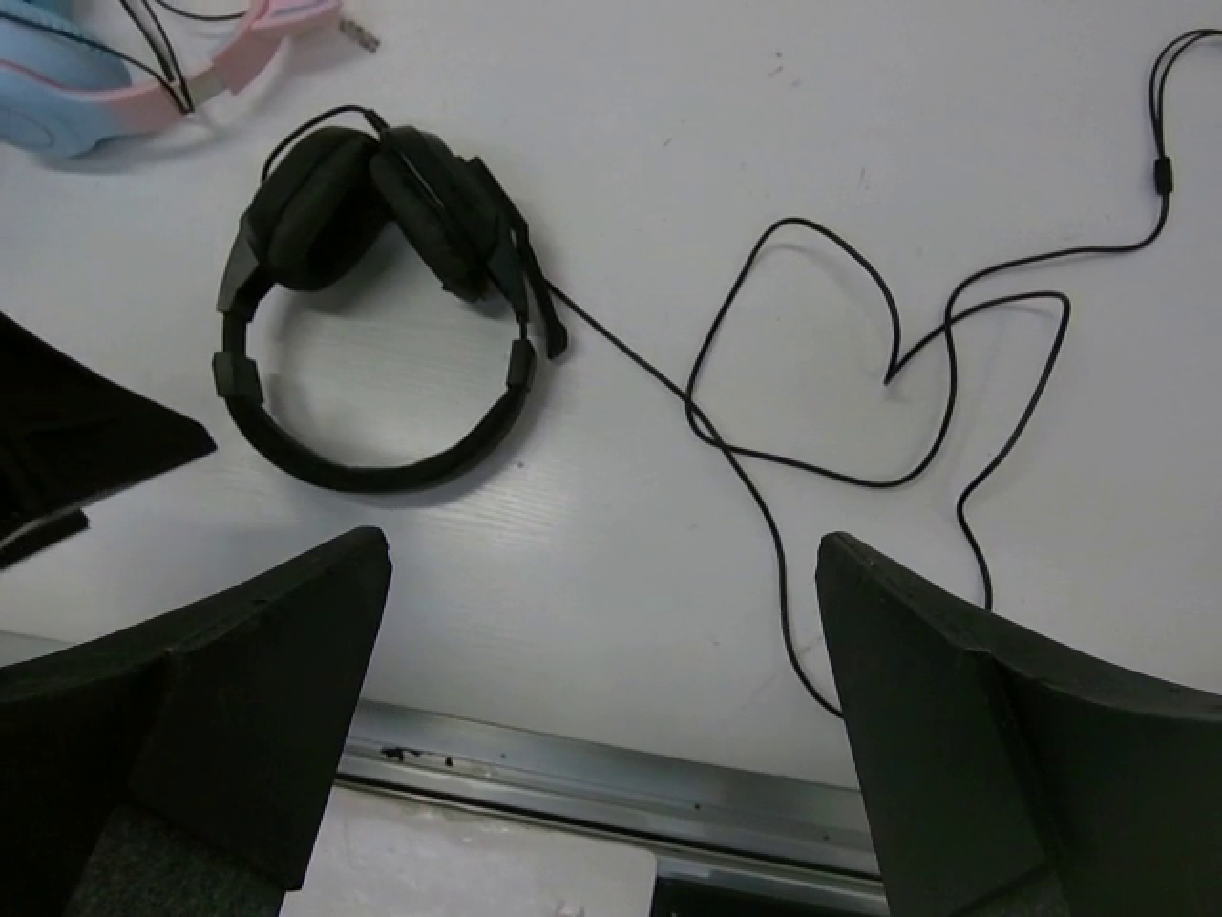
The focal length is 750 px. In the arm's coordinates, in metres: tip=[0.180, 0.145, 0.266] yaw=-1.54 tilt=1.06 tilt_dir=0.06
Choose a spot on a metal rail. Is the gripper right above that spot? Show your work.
Metal rail: at (573, 774)
Where the gripper would land: (647, 580)
Error right in the image ≈ -0.038 m
Error up in the image ≈ -0.099 m
Image right, in the arm's axes = (cos(yaw), sin(yaw)) = (cos(-1.54), sin(-1.54)) = (0.031, -1.000)
Image up, in the arm's axes = (-sin(yaw), cos(yaw)) = (1.000, 0.031)
Move = error right * image right + error up * image up = -0.038 * (0.031, -1.000) + (-0.099) * (1.000, 0.031) = (-0.100, 0.035) m
Target = tip + move = (0.180, 0.145) + (-0.100, 0.035) = (0.080, 0.180) m
Distance to move = sqrt((-0.100)^2 + 0.035^2) = 0.106 m
Lined up (within 0.02 m)? 0.106 >= 0.02, so no
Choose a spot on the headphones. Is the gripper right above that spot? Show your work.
Headphones: at (316, 211)
Where the gripper would land: (647, 580)
Error right in the image ≈ -0.160 m
Error up in the image ≈ 0.177 m
Image right, in the arm's axes = (cos(yaw), sin(yaw)) = (cos(-1.54), sin(-1.54)) = (0.031, -1.000)
Image up, in the arm's axes = (-sin(yaw), cos(yaw)) = (1.000, 0.031)
Move = error right * image right + error up * image up = -0.160 * (0.031, -1.000) + 0.177 * (1.000, 0.031) = (0.172, 0.165) m
Target = tip + move = (0.180, 0.145) + (0.172, 0.165) = (0.352, 0.310) m
Distance to move = sqrt(0.172^2 + 0.165^2) = 0.238 m
Lined up (within 0.02 m)? 0.238 >= 0.02, so no
